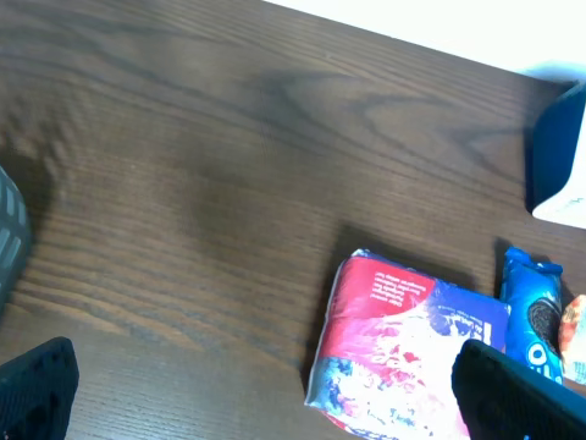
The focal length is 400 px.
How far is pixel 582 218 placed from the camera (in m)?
0.40

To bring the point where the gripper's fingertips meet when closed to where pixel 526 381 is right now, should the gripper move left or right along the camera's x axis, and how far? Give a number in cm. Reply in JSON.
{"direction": "right", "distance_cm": 5.1}

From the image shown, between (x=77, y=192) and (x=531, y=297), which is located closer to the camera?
(x=77, y=192)

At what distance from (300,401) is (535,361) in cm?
19.0

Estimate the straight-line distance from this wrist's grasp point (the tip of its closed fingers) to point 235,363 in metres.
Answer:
0.23

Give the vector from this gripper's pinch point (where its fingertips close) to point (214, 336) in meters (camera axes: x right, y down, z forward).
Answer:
(-0.056, 0.059, 0.218)

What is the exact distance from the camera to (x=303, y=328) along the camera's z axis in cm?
33.1

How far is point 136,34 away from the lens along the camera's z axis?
1.223ft

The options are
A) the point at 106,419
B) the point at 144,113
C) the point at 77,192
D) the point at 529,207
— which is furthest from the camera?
the point at 529,207

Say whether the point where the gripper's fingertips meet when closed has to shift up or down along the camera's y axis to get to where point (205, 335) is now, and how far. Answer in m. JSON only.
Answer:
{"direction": "down", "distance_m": 0.058}

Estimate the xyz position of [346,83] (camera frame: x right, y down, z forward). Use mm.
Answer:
(53, -139, 410)

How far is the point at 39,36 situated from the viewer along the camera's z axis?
351mm

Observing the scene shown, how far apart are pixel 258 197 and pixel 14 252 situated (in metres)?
0.20

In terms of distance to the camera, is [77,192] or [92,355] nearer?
[92,355]

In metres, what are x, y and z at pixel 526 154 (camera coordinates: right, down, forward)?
(0.246, -0.069, 0.435)

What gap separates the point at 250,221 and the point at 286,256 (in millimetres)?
43

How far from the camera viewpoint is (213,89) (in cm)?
37.5

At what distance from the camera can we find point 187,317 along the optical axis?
12.31 inches

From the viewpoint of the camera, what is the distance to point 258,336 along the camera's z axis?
1.053 ft

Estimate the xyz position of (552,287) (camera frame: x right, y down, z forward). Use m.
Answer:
(0.226, 0.059, 0.360)

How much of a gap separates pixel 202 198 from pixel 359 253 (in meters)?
0.14

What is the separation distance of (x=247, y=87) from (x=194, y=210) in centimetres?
13.5

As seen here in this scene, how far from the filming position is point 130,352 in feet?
0.97

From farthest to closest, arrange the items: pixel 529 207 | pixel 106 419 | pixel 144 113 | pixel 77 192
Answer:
pixel 529 207 → pixel 144 113 → pixel 77 192 → pixel 106 419

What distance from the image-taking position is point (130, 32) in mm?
372

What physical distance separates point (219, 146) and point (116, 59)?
0.424ft

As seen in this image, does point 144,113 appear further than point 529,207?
No
